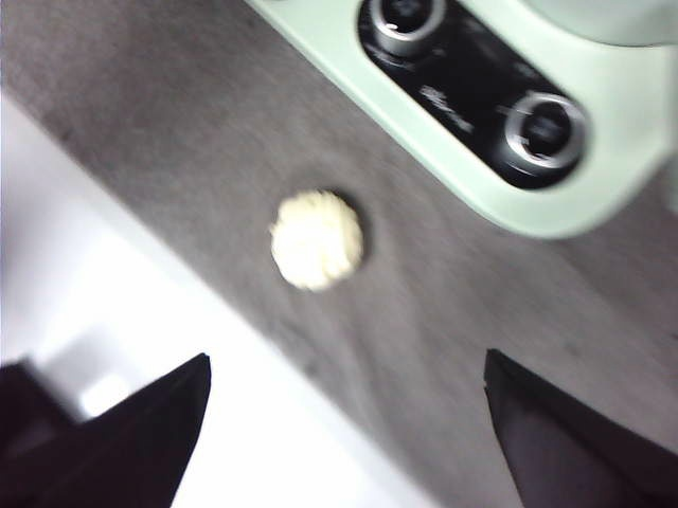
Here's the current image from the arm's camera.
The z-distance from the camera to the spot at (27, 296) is 32.4 cm.
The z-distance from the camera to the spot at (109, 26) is 31.3 cm.
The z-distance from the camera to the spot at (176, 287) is 31.3 cm.
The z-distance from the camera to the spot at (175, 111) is 31.0 cm.
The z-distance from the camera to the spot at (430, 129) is 24.0 cm.
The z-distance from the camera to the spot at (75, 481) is 7.1 cm.
